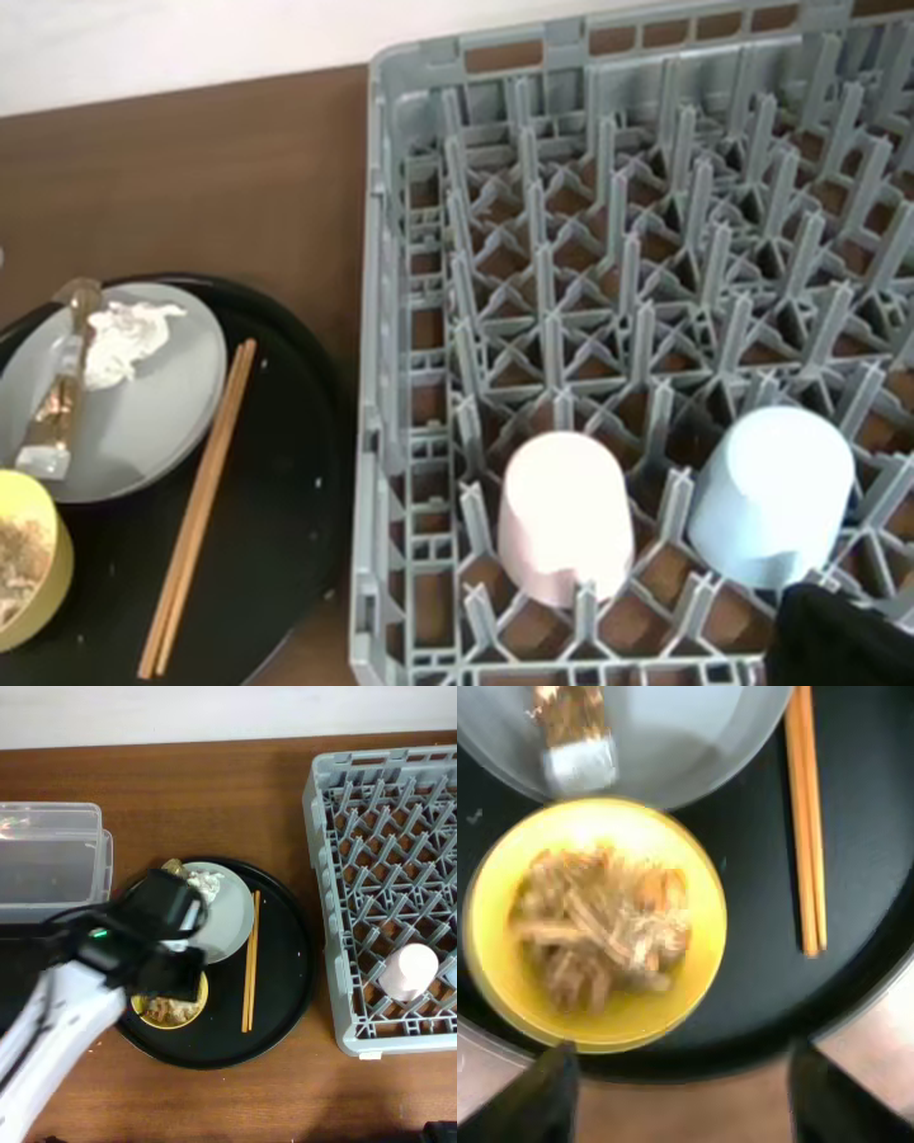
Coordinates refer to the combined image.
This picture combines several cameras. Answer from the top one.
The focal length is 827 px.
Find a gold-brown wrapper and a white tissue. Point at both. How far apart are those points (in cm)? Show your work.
Gold-brown wrapper: pixel (67, 385), depth ≈ 60.2 cm
White tissue: pixel (136, 334), depth ≈ 61.7 cm
Gap across the image ≈ 5.9 cm
Depth gap = 61.7 - 60.2 = 1.5 cm
Total distance = sqrt(gap across the image^2 + depth gap^2) = sqrt(5.9^2 + 1.5^2) = 6.1 cm
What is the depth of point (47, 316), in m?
0.665
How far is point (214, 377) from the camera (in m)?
0.610
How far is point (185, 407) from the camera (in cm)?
60.6
